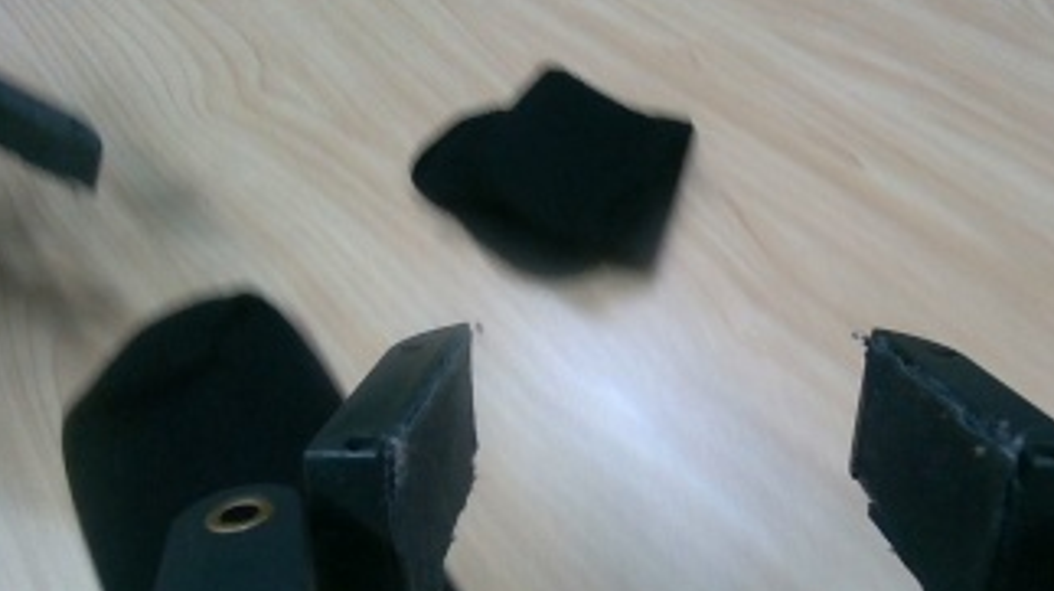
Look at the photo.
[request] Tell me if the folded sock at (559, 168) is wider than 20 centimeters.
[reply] No
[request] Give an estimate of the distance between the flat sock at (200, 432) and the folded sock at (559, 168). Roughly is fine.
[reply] 15 centimeters
